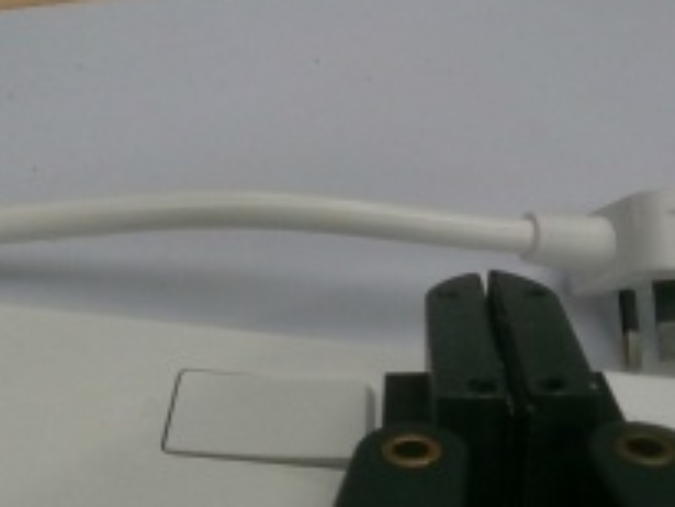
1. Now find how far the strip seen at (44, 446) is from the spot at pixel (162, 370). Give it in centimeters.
The distance of the spot at pixel (162, 370) from the strip seen at (44, 446) is about 2 cm.
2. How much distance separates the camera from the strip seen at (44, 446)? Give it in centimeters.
The estimated depth of the strip seen at (44, 446) from the camera is 10 cm.
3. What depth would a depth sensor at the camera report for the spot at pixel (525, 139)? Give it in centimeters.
From where the picture was taken, the spot at pixel (525, 139) is about 20 cm away.
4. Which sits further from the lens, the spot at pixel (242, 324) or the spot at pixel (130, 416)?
Of the two, the spot at pixel (130, 416) and the spot at pixel (242, 324), the farther is the spot at pixel (242, 324).
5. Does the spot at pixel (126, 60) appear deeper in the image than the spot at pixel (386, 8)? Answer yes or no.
No
